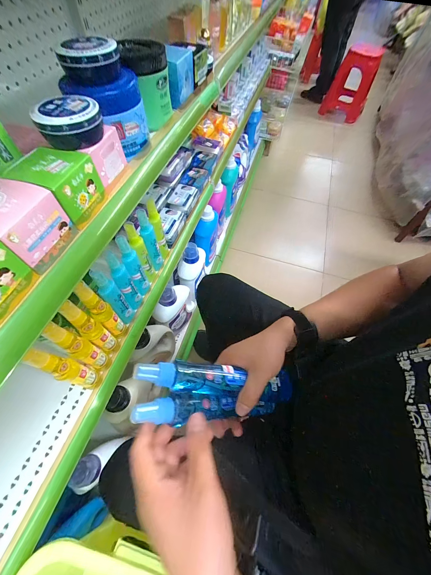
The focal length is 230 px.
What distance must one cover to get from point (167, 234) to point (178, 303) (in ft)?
0.89

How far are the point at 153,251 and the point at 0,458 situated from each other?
1.508 feet

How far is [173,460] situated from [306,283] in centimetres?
135.3

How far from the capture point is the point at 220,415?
307 mm

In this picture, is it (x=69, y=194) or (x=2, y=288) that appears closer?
(x=2, y=288)

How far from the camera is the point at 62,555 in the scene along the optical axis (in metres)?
0.33

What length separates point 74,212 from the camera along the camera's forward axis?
26.8cm

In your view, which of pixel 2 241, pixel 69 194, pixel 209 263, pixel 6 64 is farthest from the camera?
pixel 209 263

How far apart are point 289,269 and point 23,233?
53.33 inches

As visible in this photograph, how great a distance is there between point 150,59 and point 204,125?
659 mm

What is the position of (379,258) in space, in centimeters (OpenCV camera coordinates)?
(120.9, -21.5, 168.2)

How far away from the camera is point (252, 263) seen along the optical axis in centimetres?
142.4

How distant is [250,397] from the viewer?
0.30m

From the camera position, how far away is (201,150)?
0.86 metres

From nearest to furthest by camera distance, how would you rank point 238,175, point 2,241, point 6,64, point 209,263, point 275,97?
point 2,241 → point 6,64 → point 209,263 → point 238,175 → point 275,97

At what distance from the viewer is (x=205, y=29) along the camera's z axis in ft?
1.87

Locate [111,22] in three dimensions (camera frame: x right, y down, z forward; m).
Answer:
(-0.307, -0.782, 0.673)

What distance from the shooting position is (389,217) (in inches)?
63.15

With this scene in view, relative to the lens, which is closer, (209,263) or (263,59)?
(209,263)

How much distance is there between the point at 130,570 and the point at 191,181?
2.884 feet

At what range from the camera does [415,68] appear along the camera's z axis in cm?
156.7

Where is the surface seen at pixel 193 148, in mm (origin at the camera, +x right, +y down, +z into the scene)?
(-83, -526, 862)

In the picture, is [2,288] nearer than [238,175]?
Yes
